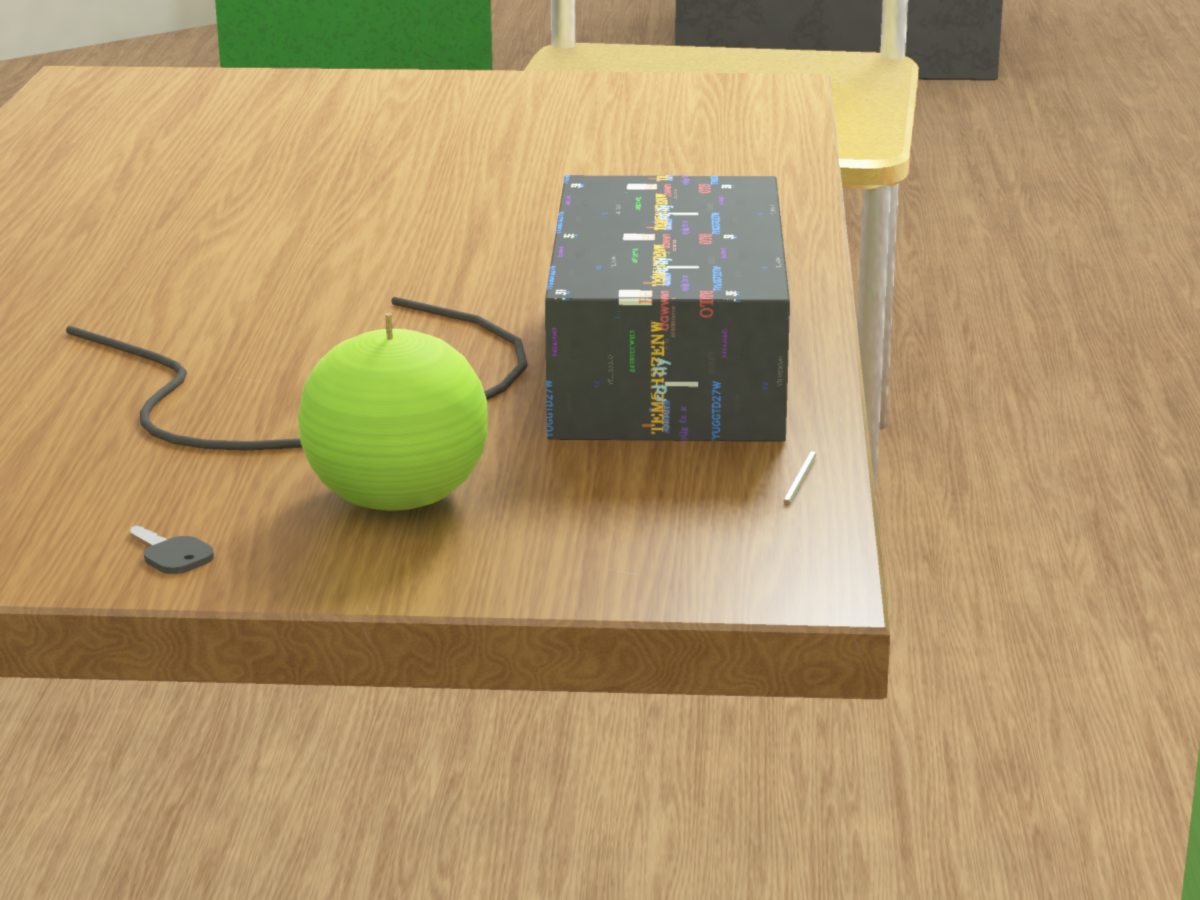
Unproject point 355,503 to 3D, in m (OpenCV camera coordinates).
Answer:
(-0.095, 0.021, 0.909)

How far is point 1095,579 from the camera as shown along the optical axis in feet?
8.135

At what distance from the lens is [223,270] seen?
1.172m

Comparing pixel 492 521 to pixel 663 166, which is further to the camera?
pixel 663 166

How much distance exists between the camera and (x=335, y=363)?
0.896 metres

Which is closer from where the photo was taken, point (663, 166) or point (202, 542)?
point (202, 542)

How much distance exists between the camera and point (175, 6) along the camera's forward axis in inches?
180.78

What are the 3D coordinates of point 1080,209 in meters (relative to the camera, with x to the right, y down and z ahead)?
(0.738, -0.369, 3.583)

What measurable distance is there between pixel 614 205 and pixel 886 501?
1.633 metres

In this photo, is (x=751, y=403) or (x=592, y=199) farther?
(x=592, y=199)

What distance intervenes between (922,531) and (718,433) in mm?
1640

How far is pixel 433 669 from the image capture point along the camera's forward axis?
0.849m

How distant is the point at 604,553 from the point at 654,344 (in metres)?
0.114

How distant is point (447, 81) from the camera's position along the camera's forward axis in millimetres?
1486

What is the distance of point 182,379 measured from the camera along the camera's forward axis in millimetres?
1037

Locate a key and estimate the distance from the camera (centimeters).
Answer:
[173, 551], 88.4 centimeters

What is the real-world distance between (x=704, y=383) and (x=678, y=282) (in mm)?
44

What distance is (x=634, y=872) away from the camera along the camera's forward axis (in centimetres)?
199.8
